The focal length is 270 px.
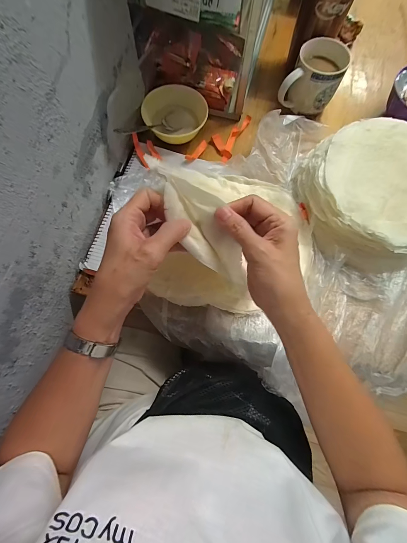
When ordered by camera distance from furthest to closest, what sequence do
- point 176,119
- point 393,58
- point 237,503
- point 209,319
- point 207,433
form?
point 393,58 > point 176,119 > point 209,319 > point 207,433 > point 237,503

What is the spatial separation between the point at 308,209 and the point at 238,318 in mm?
215

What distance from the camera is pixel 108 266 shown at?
0.882 ft

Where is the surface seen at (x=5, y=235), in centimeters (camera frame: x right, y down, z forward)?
(-20.0, -3.7, 27.2)

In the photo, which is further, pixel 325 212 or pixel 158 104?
pixel 158 104

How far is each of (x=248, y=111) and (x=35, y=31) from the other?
39.6 cm

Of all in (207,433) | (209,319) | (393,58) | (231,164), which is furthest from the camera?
(393,58)

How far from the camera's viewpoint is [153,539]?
193 millimetres

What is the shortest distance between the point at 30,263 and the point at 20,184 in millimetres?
92

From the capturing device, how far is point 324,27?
1.579ft

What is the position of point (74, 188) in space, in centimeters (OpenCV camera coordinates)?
(-17.7, -11.3, 36.8)

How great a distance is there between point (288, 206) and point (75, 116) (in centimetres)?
33.3

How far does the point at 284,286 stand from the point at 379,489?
25.2 cm

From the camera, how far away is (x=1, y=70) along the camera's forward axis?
22.4 cm

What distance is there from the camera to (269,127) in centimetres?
45.9

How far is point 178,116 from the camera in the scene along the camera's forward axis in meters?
0.523

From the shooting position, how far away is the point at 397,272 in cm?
40.5

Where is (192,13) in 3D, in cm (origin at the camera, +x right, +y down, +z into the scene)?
(-1.6, -37.1, 38.5)

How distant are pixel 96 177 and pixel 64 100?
12.2cm

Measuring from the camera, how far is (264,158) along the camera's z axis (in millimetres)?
466

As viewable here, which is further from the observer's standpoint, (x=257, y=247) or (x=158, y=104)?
(x=158, y=104)

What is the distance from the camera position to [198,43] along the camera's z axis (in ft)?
1.564

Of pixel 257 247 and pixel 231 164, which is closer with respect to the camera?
pixel 257 247
